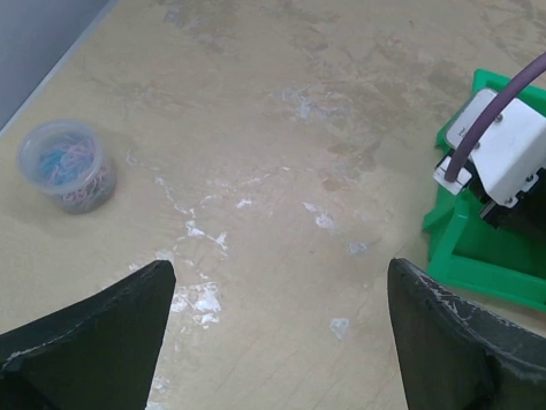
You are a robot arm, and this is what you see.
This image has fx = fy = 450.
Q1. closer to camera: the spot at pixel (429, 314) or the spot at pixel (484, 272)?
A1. The nearer one is the spot at pixel (429, 314).

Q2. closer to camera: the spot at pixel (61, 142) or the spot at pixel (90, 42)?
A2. The nearer one is the spot at pixel (61, 142).

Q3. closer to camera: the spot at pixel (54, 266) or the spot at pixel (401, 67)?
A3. The nearer one is the spot at pixel (54, 266).

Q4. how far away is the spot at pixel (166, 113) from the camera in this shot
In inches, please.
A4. 16.7 inches or so.

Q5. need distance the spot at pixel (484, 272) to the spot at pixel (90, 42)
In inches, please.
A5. It's about 16.5 inches.

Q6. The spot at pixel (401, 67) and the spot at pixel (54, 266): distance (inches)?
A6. That's roughly 14.9 inches.

